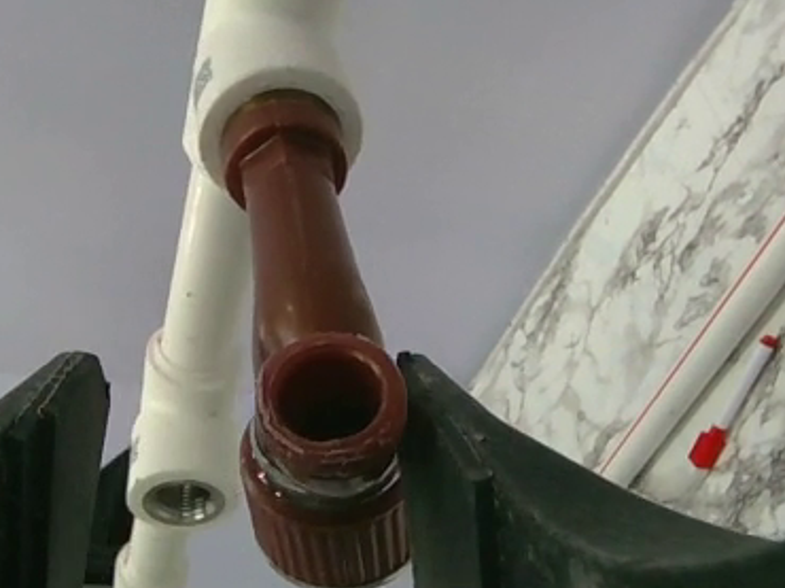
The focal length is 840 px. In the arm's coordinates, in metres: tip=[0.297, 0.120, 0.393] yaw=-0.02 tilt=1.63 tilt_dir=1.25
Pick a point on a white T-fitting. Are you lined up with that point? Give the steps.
White T-fitting: pixel (276, 52)
Going straight down, the gripper lands: right of the picture
Offset right in the picture ≈ 0.043 m, after correcting for the viewing angle (in raw pixels, the point is left of the landing spot)
Offset up in the picture ≈ 0.054 m
Picture right, in the arm's axes = (cos(yaw), sin(yaw)) = (cos(-0.02), sin(-0.02)) = (1.000, -0.020)
Picture up, in the arm's axes = (-sin(yaw), cos(yaw)) = (0.020, 1.000)
Move = offset right × picture right + offset up × picture up = 0.043 × (1.000, -0.020) + 0.054 × (0.020, 1.000) = (0.044, 0.053) m
New position = tip + move = (0.297, 0.120) + (0.044, 0.053) = (0.341, 0.173) m
Distance to move = √(0.044² + 0.053²) = 0.069 m
Lined up (within 0.02 m)? 0.069 ≥ 0.02, so no
